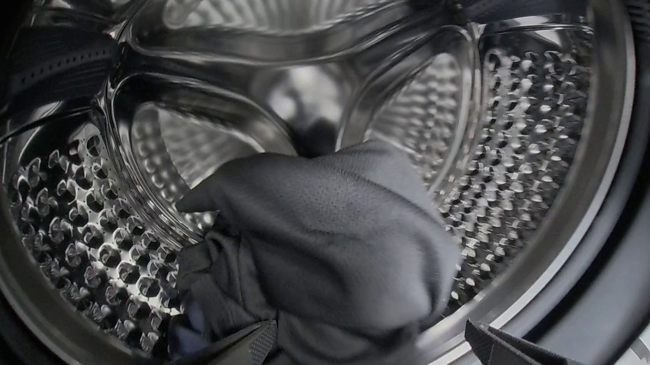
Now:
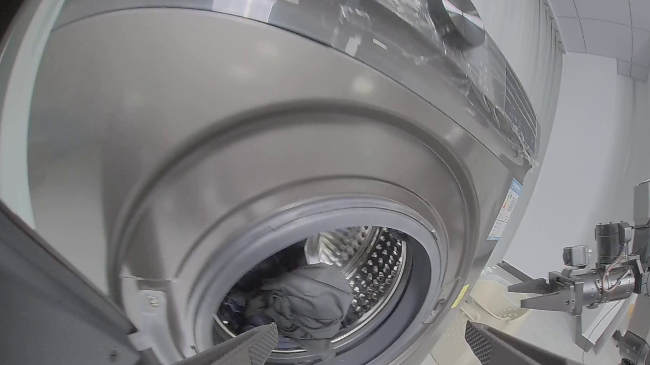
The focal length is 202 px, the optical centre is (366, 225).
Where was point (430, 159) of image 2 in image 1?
out of view
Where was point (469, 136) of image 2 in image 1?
out of view
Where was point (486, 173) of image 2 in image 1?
out of view
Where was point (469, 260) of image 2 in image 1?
out of view
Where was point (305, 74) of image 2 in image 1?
out of view
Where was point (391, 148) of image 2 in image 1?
out of view
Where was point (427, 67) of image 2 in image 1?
out of view
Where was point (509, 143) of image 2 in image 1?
out of view
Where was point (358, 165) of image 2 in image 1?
out of view
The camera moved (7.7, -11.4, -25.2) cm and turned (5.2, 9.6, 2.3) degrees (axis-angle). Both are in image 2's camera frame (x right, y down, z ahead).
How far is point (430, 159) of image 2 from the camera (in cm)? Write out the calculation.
Match in image 1: out of view, so can't triangulate
Depth ≈ 17.7 cm
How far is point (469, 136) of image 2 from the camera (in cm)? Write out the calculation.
Match in image 1: out of view, so can't triangulate
Depth ≈ 17.8 cm
